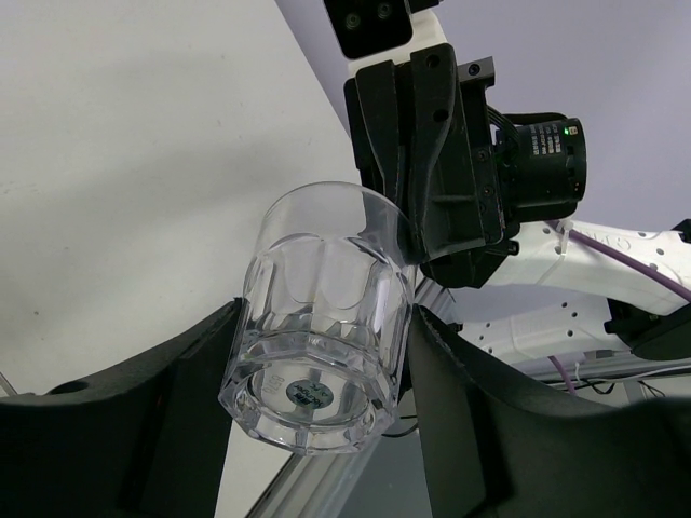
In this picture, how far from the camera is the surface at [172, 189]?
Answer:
488 millimetres
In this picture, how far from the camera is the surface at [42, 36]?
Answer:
428 millimetres
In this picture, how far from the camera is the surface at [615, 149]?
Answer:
648 millimetres
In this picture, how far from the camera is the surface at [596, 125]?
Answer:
646 millimetres
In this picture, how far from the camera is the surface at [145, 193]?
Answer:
461 millimetres
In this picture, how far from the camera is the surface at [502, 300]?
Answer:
867 millimetres
